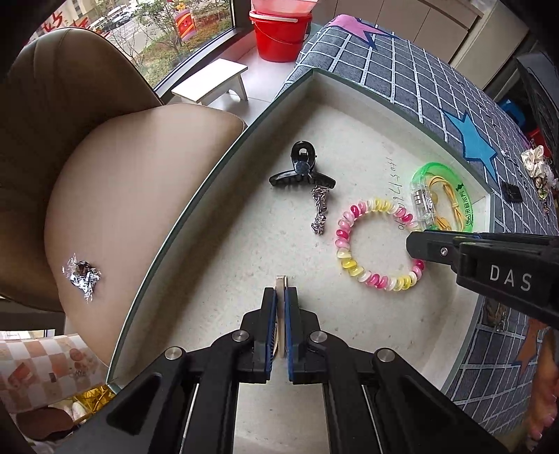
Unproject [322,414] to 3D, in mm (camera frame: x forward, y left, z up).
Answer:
(116, -30, -128)

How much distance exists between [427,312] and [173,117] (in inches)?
17.95

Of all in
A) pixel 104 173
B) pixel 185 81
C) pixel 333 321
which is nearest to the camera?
pixel 333 321

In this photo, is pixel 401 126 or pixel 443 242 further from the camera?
pixel 401 126

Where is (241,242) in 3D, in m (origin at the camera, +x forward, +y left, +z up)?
(0.140, 0.027, -0.003)

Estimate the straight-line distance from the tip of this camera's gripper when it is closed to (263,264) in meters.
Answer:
0.022

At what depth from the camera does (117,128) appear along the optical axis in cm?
30.8

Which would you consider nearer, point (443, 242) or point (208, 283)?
point (443, 242)

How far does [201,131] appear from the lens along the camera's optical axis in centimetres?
30.4

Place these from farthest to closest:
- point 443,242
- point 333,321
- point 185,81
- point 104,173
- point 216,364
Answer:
point 185,81
point 104,173
point 333,321
point 443,242
point 216,364

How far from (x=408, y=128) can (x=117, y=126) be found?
506 millimetres

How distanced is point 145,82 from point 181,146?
20.3 centimetres

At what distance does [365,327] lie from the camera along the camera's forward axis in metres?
0.131

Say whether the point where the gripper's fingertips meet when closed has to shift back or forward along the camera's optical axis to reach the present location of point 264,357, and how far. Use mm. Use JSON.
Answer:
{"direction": "back", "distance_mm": 62}

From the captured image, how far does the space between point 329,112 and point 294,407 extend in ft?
0.793

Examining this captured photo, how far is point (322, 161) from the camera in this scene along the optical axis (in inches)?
6.15

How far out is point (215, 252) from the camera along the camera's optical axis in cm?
13.8

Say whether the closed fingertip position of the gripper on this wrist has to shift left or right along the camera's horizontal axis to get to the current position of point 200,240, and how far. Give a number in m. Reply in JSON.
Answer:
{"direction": "left", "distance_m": 0.053}

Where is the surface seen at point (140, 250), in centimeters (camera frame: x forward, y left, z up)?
(25.4, 19.7, -1.6)

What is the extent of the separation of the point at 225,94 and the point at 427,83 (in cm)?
97.8

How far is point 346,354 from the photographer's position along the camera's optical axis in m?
0.066

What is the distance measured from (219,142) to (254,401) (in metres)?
0.328

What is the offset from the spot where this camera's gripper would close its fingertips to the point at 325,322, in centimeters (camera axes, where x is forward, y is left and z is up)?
(0.0, -2.8, -1.9)

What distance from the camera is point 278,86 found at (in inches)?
36.05

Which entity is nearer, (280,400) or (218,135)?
(280,400)

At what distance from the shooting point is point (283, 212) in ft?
0.477

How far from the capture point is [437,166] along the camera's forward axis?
149 millimetres
